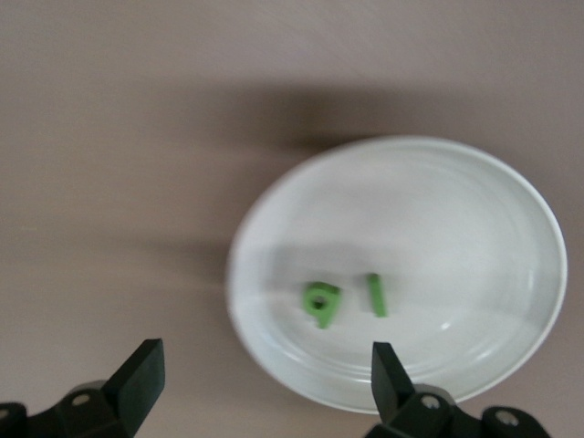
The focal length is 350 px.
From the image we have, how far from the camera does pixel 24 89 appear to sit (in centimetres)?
20.7

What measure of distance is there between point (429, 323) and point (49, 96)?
0.28m

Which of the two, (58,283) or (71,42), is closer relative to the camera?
(71,42)

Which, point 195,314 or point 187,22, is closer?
point 187,22

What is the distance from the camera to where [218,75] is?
194mm

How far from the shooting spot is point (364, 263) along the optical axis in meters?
0.23

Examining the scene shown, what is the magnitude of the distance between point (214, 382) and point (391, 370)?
211mm

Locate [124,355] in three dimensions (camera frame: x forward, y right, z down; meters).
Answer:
(0.288, -0.139, 0.111)

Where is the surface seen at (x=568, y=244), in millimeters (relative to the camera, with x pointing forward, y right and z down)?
(216, 169, 15)

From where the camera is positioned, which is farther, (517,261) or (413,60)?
(517,261)

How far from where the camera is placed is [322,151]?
0.21 meters

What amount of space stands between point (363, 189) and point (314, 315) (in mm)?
93

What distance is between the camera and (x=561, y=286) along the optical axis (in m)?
0.20

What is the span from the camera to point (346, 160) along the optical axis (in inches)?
7.57

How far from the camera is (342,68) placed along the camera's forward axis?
188 mm

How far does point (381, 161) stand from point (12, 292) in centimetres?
29.1

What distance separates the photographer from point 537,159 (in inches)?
7.78

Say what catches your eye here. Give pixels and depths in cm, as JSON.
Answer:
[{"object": "beige plate", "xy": [475, 211], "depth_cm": 20.7}]
